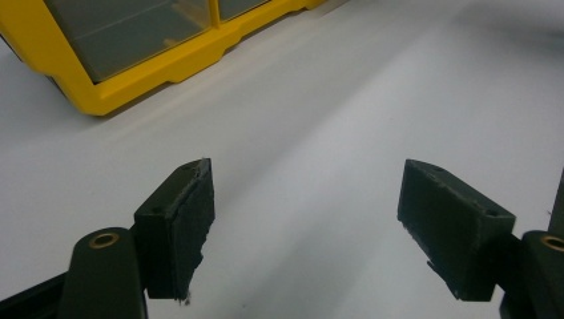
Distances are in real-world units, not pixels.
The direct distance between the spot at pixel 234,23 and the spot at pixel 310,219 works out to 20.3 cm.
From where the picture was taken, the spot at pixel 258,188 is about 20.6 cm away.
Measured in 3D, the distance from the spot at pixel 530,69 to the spot at pixel 283,243 is 32.7 cm.
The picture puts the spot at pixel 371,239 at a depth of 18.9 cm.
